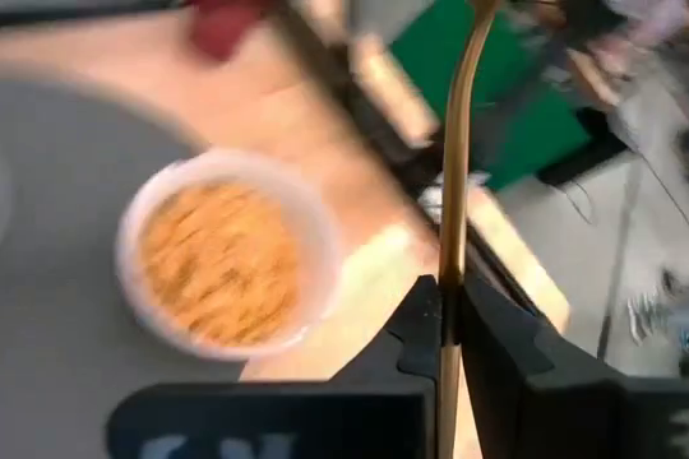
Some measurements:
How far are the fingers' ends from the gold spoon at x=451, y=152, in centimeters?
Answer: 4 cm
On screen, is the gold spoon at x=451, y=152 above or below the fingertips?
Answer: above
